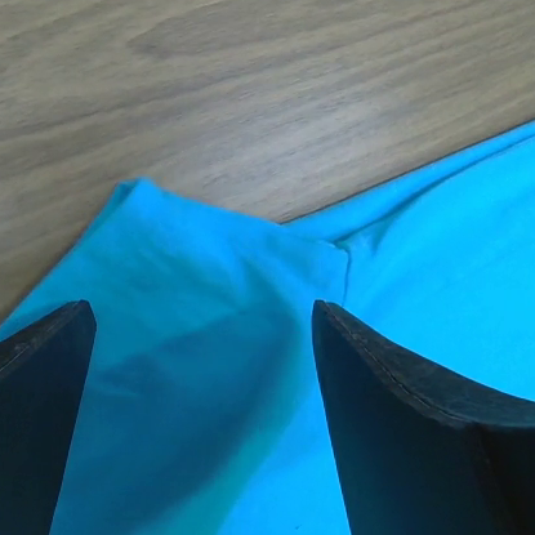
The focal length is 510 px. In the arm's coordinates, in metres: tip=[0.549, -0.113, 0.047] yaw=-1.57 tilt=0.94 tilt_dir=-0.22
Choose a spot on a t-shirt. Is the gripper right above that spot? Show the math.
T-shirt: at (485, 261)
Spot straight below the gripper: (189, 306)
Error right in the picture ~ 0.126 m
Error up in the picture ~ 0.015 m
Picture right, in the arm's axes = (cos(yaw), sin(yaw)) = (cos(-1.57), sin(-1.57)) = (0.001, -1.000)
Picture up, in the arm's axes = (-sin(yaw), cos(yaw)) = (1.000, 0.001)
Move = error right * picture right + error up * picture up = 0.126 * (0.001, -1.000) + 0.015 * (1.000, 0.001) = (0.015, -0.126) m
Goal = tip + move = (0.549, -0.113) + (0.015, -0.126) = (0.564, -0.239) m
Distance to move = sqrt(0.015**2 + (-0.126)**2) = 0.127 m
Lined up (within 0.02 m)? 0.127 >= 0.02, so no
